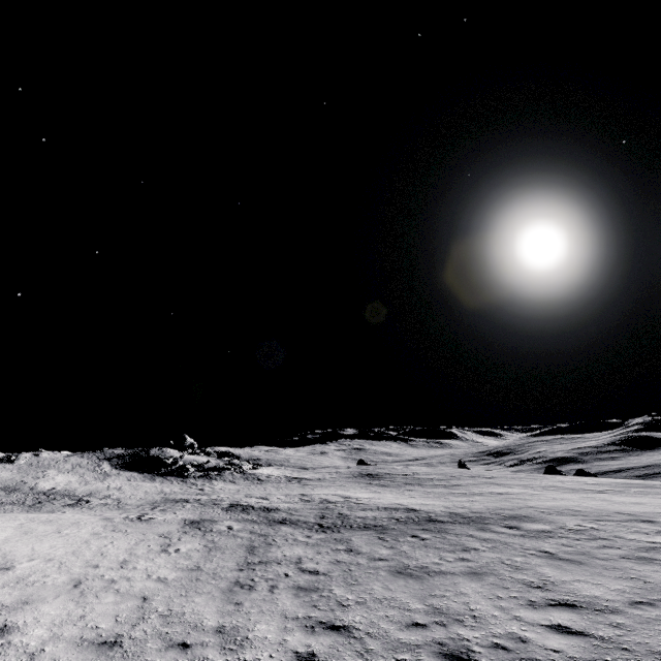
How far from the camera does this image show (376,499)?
870 inches

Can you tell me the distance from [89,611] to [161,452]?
44363 millimetres

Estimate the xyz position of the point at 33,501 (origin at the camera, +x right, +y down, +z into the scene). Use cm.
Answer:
(-2156, 1241, 2400)

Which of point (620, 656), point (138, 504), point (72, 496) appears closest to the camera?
point (620, 656)

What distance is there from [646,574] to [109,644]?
10.9m

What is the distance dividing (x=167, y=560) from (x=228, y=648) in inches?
248

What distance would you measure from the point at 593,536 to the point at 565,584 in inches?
190

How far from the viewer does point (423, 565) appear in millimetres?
8945

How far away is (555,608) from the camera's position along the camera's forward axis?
6.06 meters

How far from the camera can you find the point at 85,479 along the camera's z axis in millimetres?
33406

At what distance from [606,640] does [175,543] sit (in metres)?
12.8

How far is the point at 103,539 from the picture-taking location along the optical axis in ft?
40.1

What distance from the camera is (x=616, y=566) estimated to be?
25.8 feet

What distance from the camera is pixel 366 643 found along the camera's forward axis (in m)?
5.40

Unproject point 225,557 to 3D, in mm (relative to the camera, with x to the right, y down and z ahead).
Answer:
(-3435, 7427, 10828)

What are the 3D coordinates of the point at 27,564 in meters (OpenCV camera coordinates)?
(-8.49, 6.55, 9.26)

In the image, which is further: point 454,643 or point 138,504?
point 138,504

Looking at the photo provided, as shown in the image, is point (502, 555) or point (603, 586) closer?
point (603, 586)

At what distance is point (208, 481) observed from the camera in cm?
3625

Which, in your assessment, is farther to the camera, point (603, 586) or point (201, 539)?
point (201, 539)

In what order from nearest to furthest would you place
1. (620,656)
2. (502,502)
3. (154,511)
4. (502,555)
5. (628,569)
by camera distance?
(620,656), (628,569), (502,555), (502,502), (154,511)

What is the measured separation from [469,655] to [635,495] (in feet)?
66.2

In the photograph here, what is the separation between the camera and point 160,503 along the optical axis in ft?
76.3
